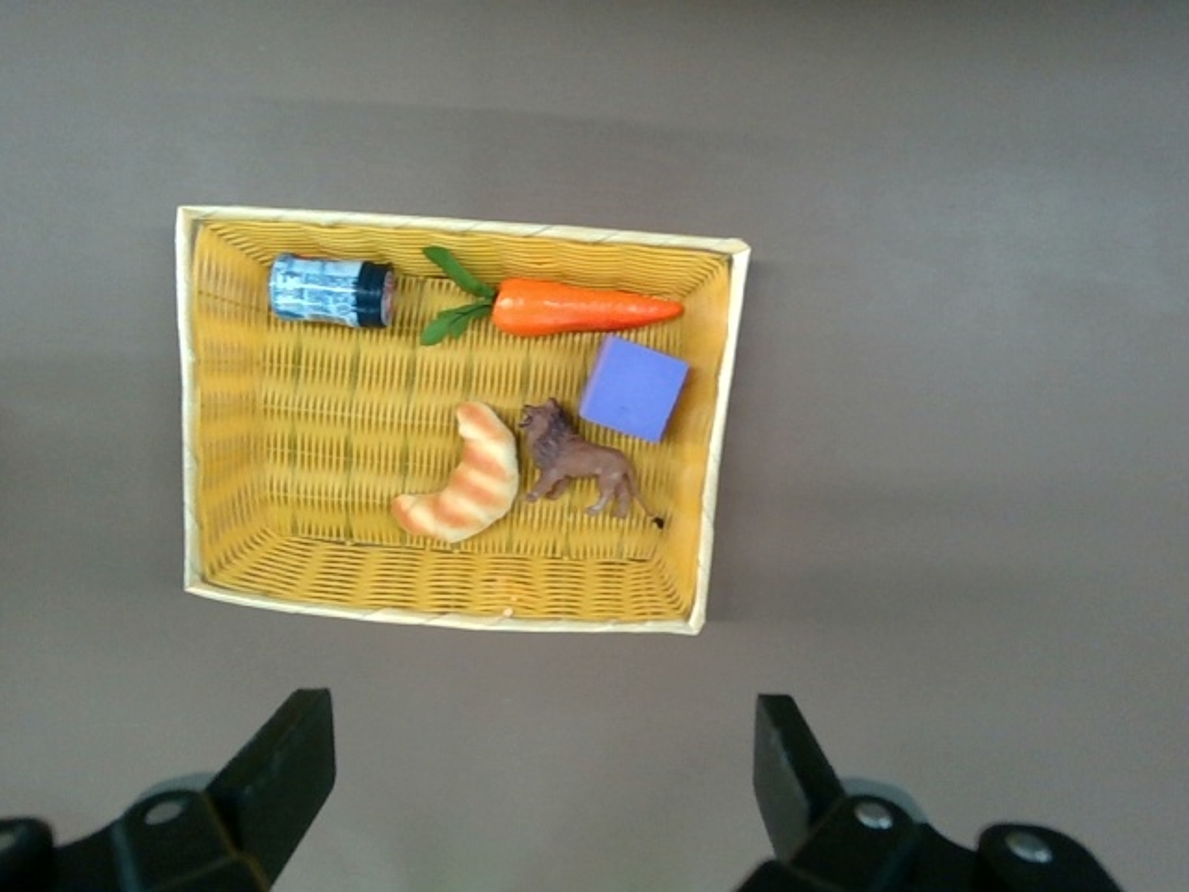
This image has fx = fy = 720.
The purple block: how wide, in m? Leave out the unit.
0.063
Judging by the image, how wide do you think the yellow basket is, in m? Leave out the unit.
0.382
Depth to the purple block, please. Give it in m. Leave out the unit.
0.512
